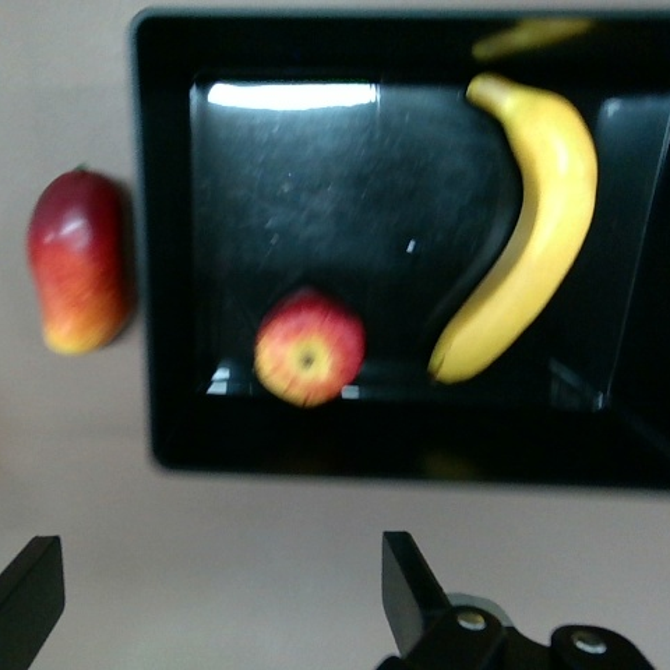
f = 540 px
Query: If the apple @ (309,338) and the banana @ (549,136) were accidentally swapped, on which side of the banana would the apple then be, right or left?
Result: Right.
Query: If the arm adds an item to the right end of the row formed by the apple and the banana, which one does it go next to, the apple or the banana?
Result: The banana.
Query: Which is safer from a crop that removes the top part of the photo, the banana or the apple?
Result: The apple.
